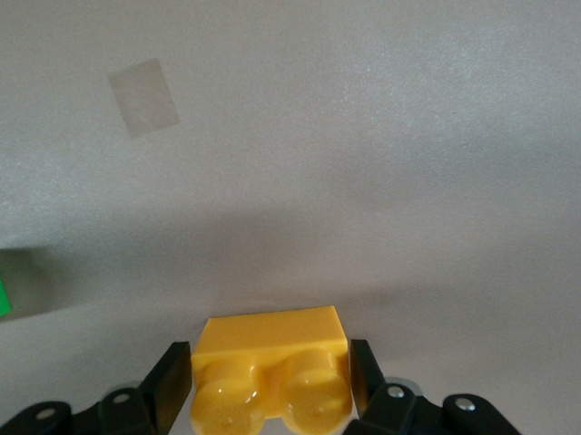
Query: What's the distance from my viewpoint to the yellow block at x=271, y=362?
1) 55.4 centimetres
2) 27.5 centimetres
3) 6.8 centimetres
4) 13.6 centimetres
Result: 4)
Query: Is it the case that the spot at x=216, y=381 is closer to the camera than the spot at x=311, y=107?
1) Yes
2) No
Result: 1)
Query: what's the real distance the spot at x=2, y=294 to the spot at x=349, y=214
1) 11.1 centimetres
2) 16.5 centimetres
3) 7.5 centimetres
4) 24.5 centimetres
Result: 2)
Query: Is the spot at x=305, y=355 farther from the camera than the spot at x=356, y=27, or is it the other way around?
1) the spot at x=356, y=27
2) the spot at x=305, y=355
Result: 1)
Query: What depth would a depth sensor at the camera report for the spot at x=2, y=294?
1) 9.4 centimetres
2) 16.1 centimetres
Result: 2)
